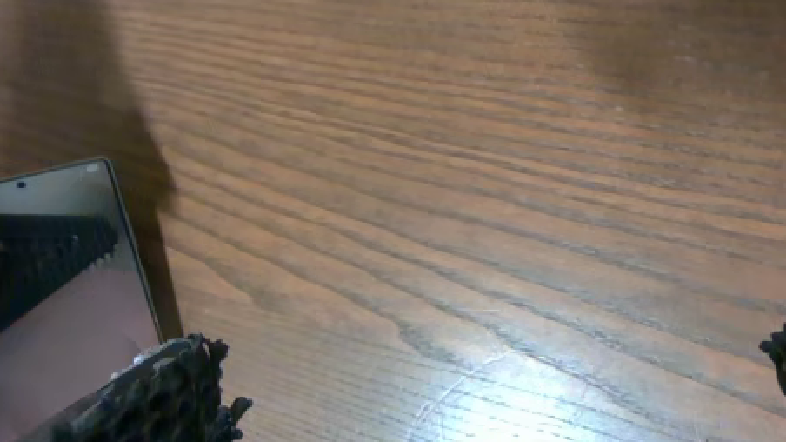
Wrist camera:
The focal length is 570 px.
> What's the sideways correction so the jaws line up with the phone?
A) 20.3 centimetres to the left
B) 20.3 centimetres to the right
A)
